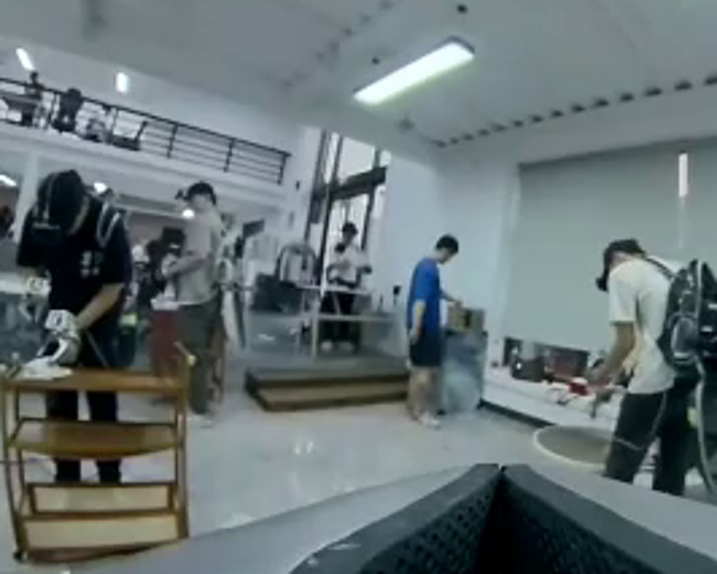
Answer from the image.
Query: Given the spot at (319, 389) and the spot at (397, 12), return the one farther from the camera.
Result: The spot at (319, 389)
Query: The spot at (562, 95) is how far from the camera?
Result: 2.91 metres
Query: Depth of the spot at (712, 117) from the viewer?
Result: 2.07 metres
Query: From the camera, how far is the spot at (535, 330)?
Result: 3.66 metres
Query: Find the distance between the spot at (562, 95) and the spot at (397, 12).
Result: 1.61 metres
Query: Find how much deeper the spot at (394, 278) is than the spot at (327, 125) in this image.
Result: 1.10 metres
